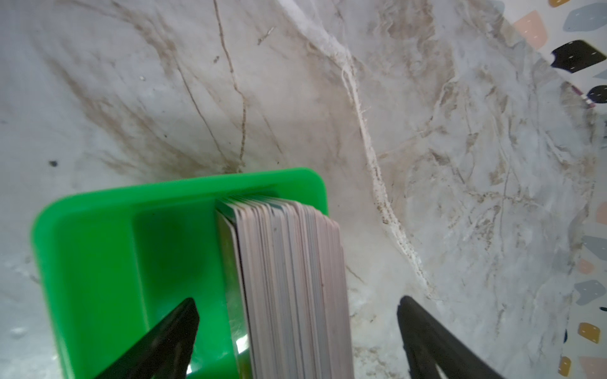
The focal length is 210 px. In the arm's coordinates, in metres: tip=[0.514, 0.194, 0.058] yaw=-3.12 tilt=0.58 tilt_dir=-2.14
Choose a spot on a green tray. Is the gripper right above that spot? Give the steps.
Green tray: at (127, 245)
Where the gripper would land: (279, 276)
Offset right in the picture ~ -0.075 m
Offset up in the picture ~ 0.025 m
Picture right, in the arm's axes = (cos(yaw), sin(yaw)) = (cos(-3.12), sin(-3.12)) = (-1.000, -0.022)
Picture up, in the arm's axes = (-sin(yaw), cos(yaw)) = (0.022, -1.000)
Move = offset right * picture right + offset up * picture up = -0.075 * (-1.000, -0.022) + 0.025 * (0.022, -1.000) = (0.076, -0.023) m
Target = tip + move = (0.514, 0.194) + (0.076, -0.023) = (0.590, 0.171) m
Distance to move = sqrt(0.076**2 + (-0.023)**2) = 0.079 m
Lined up (within 0.02 m)? 0.079 >= 0.02, so no
